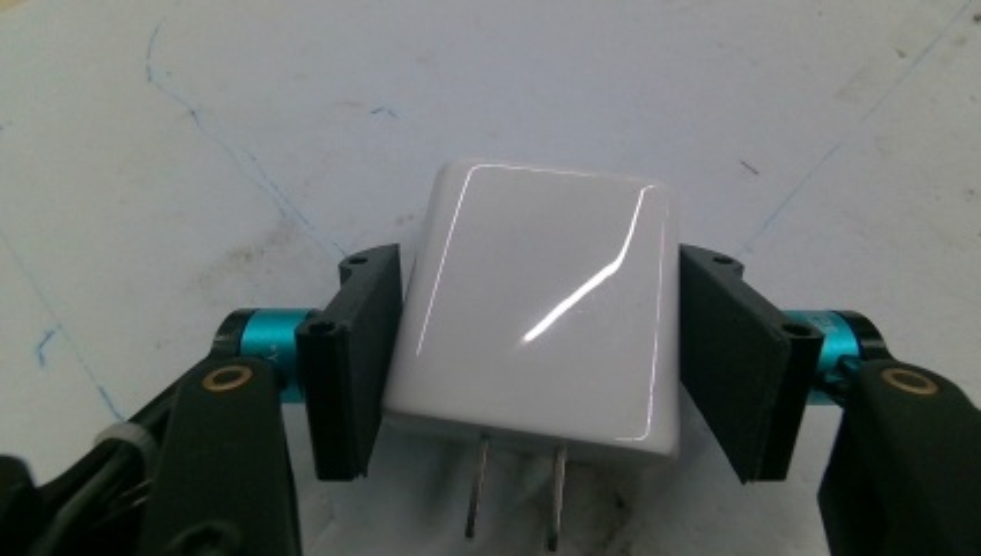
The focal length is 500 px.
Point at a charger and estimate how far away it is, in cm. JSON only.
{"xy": [533, 369], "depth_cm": 7.5}
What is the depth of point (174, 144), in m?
0.14
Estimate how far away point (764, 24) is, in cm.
15.0
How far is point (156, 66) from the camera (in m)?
0.15
